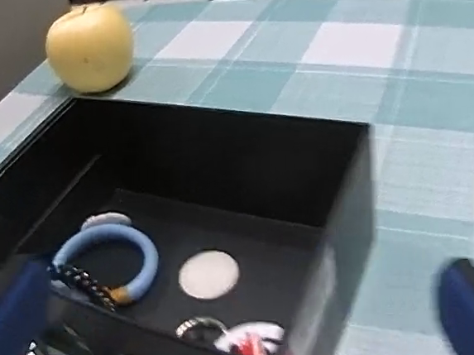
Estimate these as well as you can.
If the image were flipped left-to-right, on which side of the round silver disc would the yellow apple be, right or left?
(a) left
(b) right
(b)
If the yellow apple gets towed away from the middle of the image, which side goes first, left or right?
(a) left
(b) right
(a)
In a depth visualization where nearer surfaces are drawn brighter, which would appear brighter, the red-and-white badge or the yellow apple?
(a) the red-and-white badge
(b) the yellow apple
(a)
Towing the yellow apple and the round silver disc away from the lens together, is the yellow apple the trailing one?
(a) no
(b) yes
(a)
